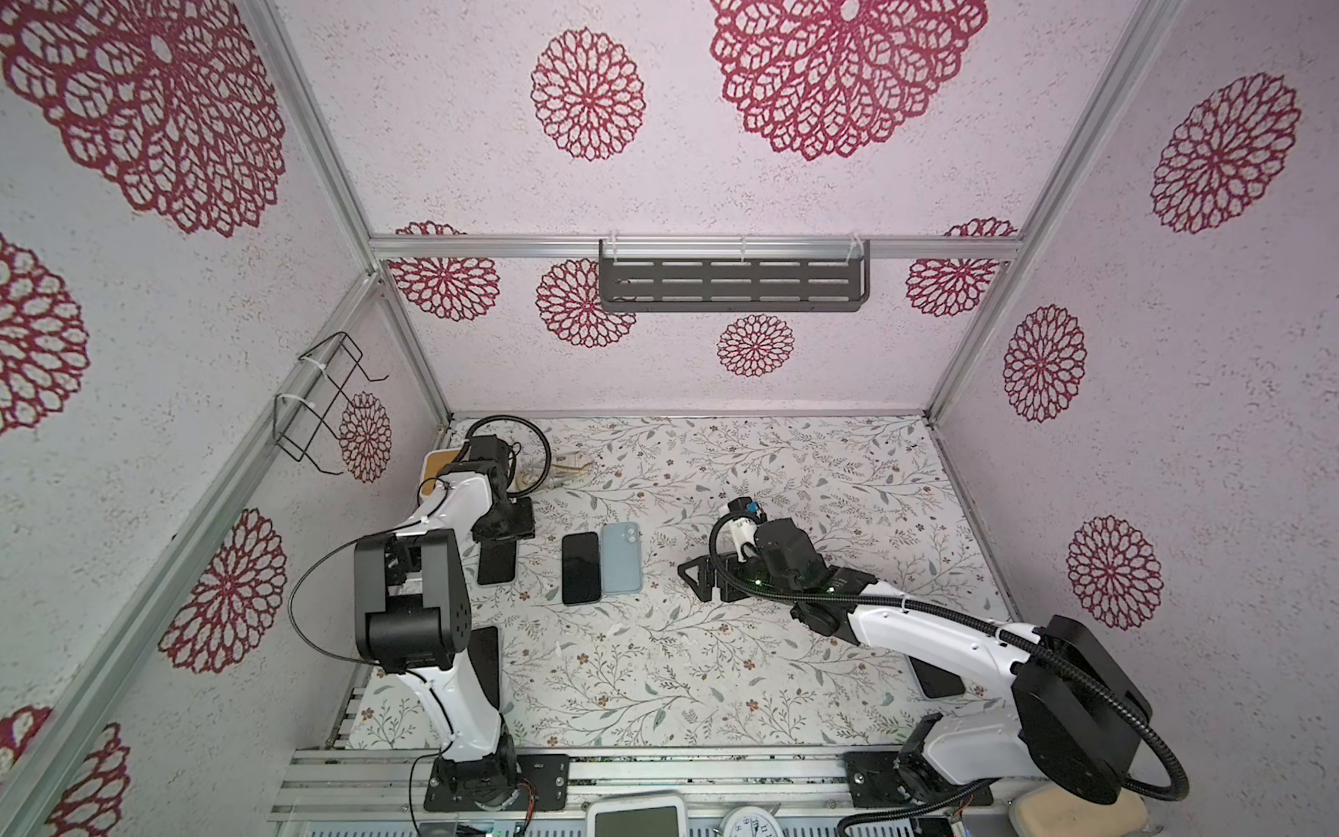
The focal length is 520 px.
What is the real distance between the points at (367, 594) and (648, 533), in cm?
59.0
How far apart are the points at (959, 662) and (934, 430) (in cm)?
89.8
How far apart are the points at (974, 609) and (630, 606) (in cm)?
62.0
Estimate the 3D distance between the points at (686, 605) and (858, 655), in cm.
30.3
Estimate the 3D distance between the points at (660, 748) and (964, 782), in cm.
40.9
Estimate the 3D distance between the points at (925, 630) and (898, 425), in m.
0.80
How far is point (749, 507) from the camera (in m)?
0.76
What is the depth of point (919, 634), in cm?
53.2
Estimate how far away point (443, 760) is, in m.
0.64
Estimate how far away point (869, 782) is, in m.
0.74
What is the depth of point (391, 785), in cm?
76.9
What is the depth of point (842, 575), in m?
0.65
